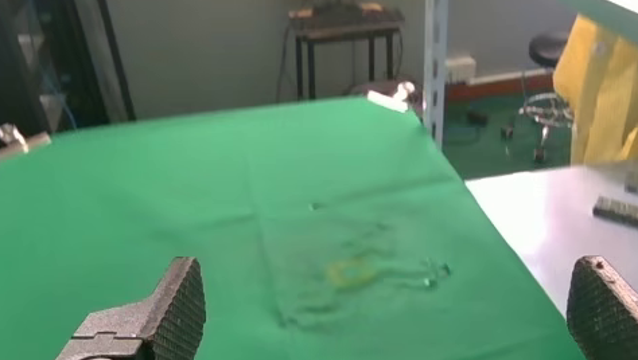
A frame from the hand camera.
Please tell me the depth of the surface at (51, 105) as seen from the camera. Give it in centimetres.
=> Relative to the camera, the surface at (51, 105) sits at a depth of 213.6 cm.
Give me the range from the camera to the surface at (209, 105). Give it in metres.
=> In camera coordinates, the surface at (209, 105) has a depth of 2.685 m.
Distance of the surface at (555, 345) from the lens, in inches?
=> Seen from the camera, the surface at (555, 345) lies at a depth of 19.2 in.
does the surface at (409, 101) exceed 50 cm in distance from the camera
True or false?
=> true
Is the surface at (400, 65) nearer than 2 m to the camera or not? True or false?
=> false
